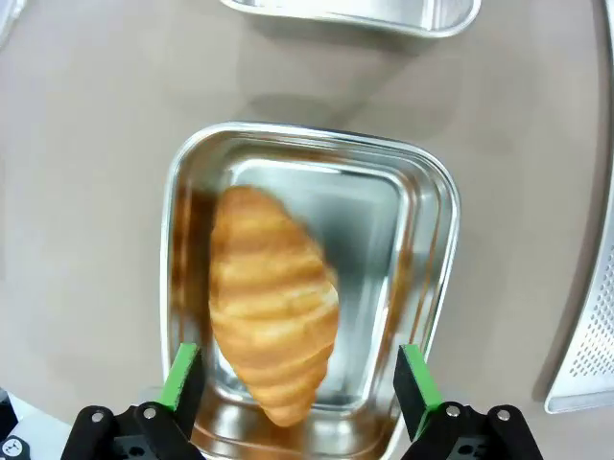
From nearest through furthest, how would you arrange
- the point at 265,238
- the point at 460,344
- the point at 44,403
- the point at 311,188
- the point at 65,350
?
1. the point at 265,238
2. the point at 311,188
3. the point at 460,344
4. the point at 65,350
5. the point at 44,403

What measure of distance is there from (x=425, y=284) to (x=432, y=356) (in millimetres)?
86

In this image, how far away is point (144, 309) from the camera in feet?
0.72

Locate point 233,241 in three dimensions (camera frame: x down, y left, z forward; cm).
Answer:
(0.2, 3.6, 16.6)

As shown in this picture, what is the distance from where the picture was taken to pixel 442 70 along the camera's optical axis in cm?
17.1

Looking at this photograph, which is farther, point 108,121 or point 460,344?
point 460,344

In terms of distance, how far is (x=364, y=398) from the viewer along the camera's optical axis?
20.7 centimetres

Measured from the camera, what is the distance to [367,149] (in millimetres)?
151

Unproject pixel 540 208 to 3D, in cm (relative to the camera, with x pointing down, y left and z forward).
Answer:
(-1.8, -14.6, 18.4)

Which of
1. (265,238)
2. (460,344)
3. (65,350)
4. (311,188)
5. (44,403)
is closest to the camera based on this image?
(265,238)

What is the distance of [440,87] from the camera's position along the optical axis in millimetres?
173

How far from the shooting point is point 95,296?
22.2cm

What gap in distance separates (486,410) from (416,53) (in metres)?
0.26

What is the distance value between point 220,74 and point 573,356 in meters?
0.32

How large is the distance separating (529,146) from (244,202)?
0.17m

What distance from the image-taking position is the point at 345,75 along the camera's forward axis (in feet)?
0.58

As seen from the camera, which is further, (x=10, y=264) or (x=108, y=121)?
(x=10, y=264)

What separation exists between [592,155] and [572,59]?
0.07m

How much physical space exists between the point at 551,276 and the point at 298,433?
0.642ft

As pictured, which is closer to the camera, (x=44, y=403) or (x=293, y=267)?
(x=293, y=267)

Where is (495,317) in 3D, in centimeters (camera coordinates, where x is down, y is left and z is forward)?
(5.3, -12.5, 20.4)

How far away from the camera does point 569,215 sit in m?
0.18

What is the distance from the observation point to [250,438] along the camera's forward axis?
0.611 feet
